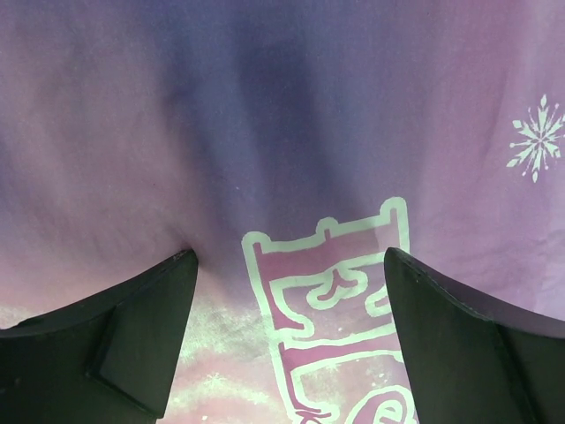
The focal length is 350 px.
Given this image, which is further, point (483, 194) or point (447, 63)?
point (483, 194)

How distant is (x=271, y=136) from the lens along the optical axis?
0.415 feet

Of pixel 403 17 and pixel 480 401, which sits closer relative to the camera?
pixel 480 401

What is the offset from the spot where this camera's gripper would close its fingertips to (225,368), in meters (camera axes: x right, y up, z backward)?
(-0.031, -0.057, -0.019)

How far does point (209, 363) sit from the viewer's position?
16.5 cm

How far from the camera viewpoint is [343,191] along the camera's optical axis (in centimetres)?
14.0

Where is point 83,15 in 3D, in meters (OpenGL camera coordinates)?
(-0.061, 0.059, -0.103)

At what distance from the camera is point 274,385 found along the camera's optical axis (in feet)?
0.586

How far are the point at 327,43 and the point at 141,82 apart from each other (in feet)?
0.208

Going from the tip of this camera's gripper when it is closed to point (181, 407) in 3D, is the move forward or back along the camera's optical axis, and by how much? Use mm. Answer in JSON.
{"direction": "forward", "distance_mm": 24}

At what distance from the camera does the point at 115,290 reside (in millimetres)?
97

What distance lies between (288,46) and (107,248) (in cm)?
10.2

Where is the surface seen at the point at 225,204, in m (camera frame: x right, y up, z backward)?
(-0.024, 0.003, -0.135)

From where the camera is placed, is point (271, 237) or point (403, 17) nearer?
point (403, 17)

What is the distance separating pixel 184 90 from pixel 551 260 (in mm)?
189

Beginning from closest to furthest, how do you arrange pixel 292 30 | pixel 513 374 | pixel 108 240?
1. pixel 513 374
2. pixel 292 30
3. pixel 108 240

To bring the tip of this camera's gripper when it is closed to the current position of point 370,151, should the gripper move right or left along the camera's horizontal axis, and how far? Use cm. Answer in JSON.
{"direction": "right", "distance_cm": 3.2}

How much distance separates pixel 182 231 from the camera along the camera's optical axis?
0.448ft

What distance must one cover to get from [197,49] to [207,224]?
0.207 ft

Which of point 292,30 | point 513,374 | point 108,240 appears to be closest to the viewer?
point 513,374

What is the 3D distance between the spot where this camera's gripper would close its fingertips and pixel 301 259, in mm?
5

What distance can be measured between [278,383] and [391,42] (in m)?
0.165

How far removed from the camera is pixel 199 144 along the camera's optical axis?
12.4cm

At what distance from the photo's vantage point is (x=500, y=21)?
122 millimetres

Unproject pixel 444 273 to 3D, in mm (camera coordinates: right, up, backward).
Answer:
(76, -29, -165)

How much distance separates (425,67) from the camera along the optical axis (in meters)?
0.125

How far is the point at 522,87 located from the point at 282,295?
130mm
